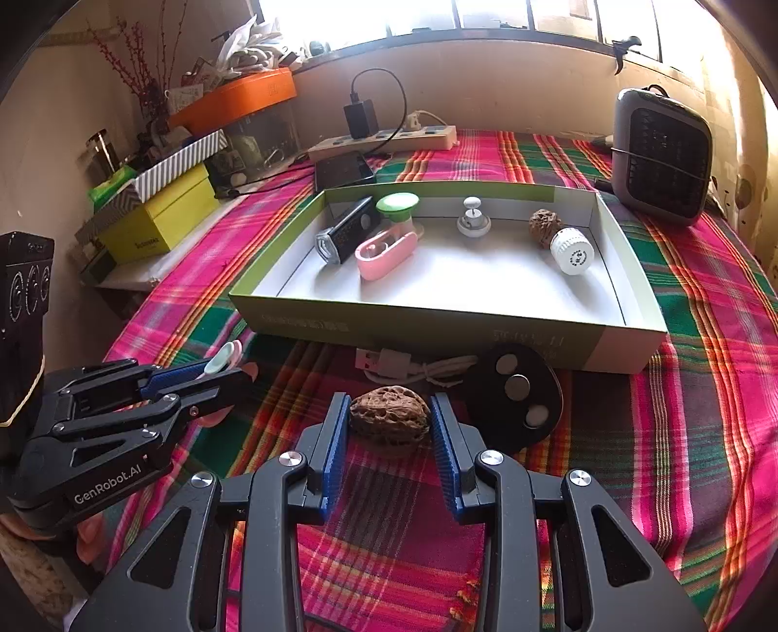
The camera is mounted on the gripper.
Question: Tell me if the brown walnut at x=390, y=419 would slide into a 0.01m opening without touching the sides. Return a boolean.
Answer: false

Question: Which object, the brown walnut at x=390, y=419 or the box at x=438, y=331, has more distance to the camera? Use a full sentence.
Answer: Checking the brown walnut at x=390, y=419 against the box at x=438, y=331, the farther from the camera turns out to be the box.

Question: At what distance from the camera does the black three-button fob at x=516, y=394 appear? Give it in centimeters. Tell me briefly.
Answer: The black three-button fob at x=516, y=394 sits 11.2cm from the camera.

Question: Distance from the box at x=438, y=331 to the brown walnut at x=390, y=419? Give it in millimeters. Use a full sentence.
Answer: The box at x=438, y=331 lies at a distance from the brown walnut at x=390, y=419 of about 48mm.

